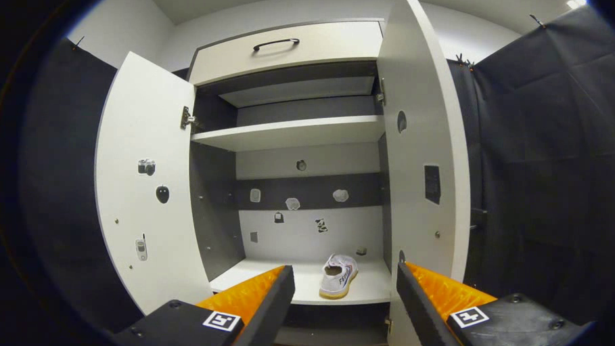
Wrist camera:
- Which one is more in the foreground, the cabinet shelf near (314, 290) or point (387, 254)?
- The cabinet shelf near (314, 290).
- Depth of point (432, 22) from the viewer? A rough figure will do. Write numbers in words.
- One hundred centimetres.
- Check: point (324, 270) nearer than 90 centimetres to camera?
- Yep.
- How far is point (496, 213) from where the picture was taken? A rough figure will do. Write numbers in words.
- Seventy-three centimetres.
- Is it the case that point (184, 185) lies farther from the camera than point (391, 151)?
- Yep.
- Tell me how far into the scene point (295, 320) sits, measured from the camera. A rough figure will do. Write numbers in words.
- Fifty-five centimetres.
